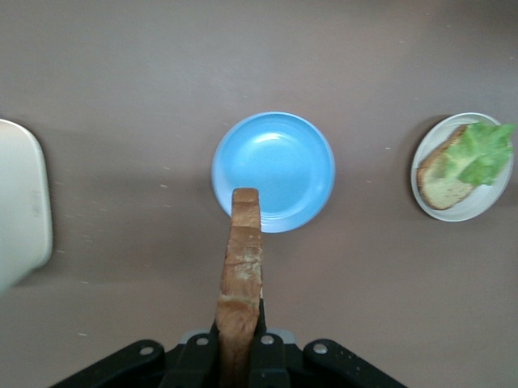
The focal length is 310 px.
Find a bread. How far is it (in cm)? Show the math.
Pixel: (241, 276)
Edge pixels: (220, 286), (260, 290)
Size in pixels = sqrt((260 - 220)^2 + (290 - 286)^2) = 40 px
Real size: about 1.8 cm
Distance from the camera = focal length * real size / size in pixels = 310 * 1.8 / 40 = 13.9 cm
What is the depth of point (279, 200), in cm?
53.7
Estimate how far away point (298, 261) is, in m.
0.579
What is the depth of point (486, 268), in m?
0.649
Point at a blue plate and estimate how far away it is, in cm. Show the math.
Pixel: (276, 153)
Edge pixels: (219, 144), (328, 196)
Size in pixels = sqrt((328 - 219)^2 + (196 - 144)^2) = 121 px
Real size: about 20.1 cm
Distance from the camera = focal length * real size / size in pixels = 310 * 20.1 / 121 = 51.5 cm
